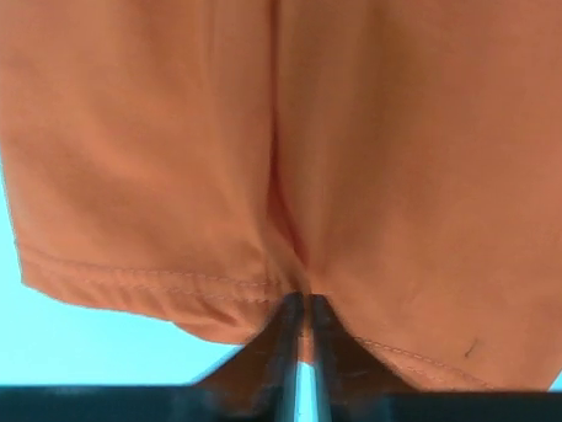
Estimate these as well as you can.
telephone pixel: Can't see any telephone.
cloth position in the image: x=316, y=170
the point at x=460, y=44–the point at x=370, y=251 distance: 6.4 centimeters.
